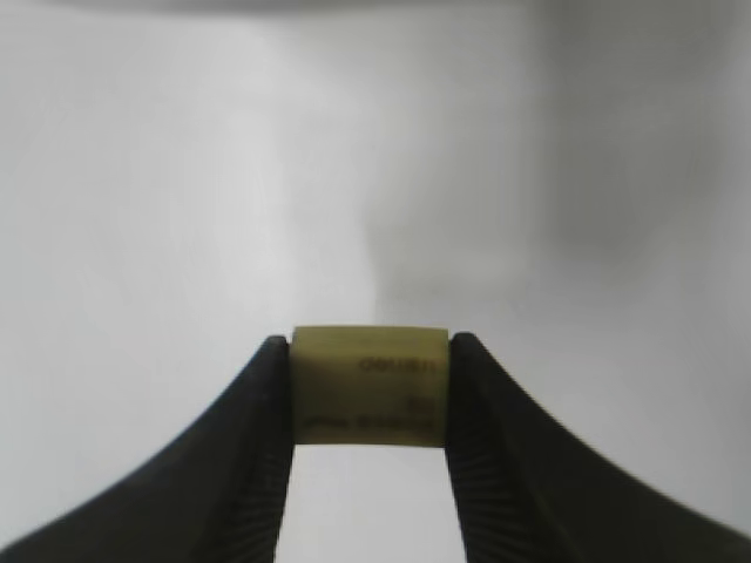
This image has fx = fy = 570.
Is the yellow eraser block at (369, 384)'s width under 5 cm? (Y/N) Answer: Y
